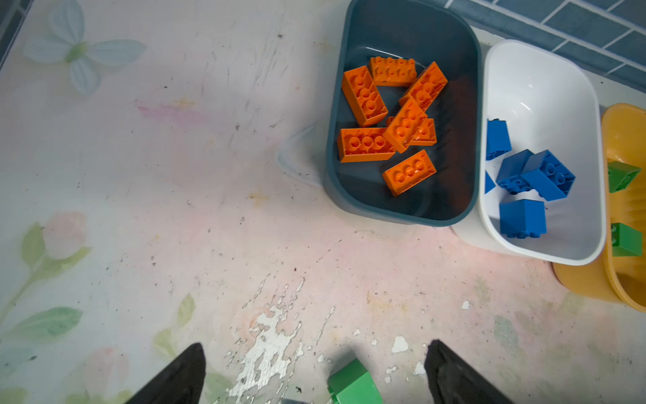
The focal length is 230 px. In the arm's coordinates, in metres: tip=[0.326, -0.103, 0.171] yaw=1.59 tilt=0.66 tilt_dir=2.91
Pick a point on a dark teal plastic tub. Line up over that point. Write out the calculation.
Dark teal plastic tub: pixel (395, 28)
Spot straight below the gripper: (285, 293)
Offset right in the picture ~ 0.132 m
Offset up in the picture ~ 0.305 m
Picture right, in the arm's axes = (cos(yaw), sin(yaw)) = (cos(1.59), sin(1.59)) = (-0.019, 1.000)
Picture up, in the arm's axes = (-sin(yaw), cos(yaw)) = (-1.000, -0.019)
Move = offset right * picture right + offset up * picture up = 0.132 * (-0.019, 1.000) + 0.305 * (-1.000, -0.019) = (-0.308, 0.126) m
Target = tip + move = (0.326, -0.103) + (-0.308, 0.126) = (0.018, 0.023) m
Length of the move = sqrt((-0.308)**2 + 0.126**2) = 0.333 m
Lined up before moving (within 0.02 m)? 0.333 >= 0.02, so no
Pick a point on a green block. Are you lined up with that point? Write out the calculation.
Green block: pixel (351, 384)
Spot straight below the gripper: (285, 293)
Offset right in the picture ~ 0.064 m
Offset up in the picture ~ -0.078 m
Picture right, in the arm's axes = (cos(yaw), sin(yaw)) = (cos(1.59), sin(1.59)) = (-0.019, 1.000)
Picture up, in the arm's axes = (-sin(yaw), cos(yaw)) = (-1.000, -0.019)
Move = offset right * picture right + offset up * picture up = 0.064 * (-0.019, 1.000) + (-0.078) * (-1.000, -0.019) = (0.077, 0.065) m
Target = tip + move = (0.326, -0.103) + (0.077, 0.065) = (0.403, -0.038) m
Length of the move = sqrt(0.077**2 + 0.065**2) = 0.101 m
Lined up (within 0.02 m)? 0.101 >= 0.02, so no
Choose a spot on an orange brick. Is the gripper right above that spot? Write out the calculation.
Orange brick: pixel (362, 96)
Spot straight below the gripper: (285, 293)
Offset right in the picture ~ 0.088 m
Offset up in the picture ~ 0.218 m
Picture right, in the arm's axes = (cos(yaw), sin(yaw)) = (cos(1.59), sin(1.59)) = (-0.019, 1.000)
Picture up, in the arm's axes = (-sin(yaw), cos(yaw)) = (-1.000, -0.019)
Move = offset right * picture right + offset up * picture up = 0.088 * (-0.019, 1.000) + 0.218 * (-1.000, -0.019) = (-0.220, 0.084) m
Target = tip + move = (0.326, -0.103) + (-0.220, 0.084) = (0.106, -0.019) m
Length of the move = sqrt((-0.220)**2 + 0.084**2) = 0.235 m
Lined up (within 0.02 m)? 0.235 >= 0.02, so no
